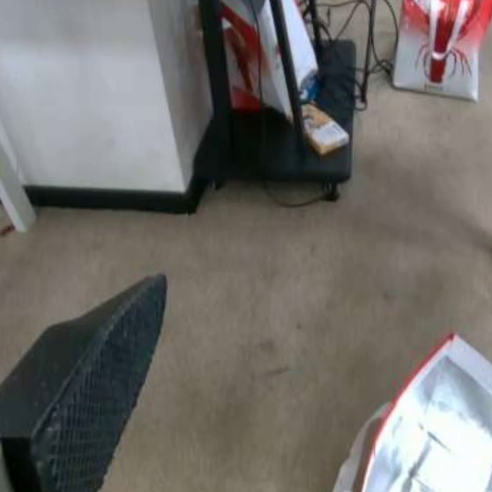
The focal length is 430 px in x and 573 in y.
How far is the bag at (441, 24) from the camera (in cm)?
134.1
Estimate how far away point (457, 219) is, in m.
1.103
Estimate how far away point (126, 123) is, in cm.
101.5
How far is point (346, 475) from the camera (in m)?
0.511
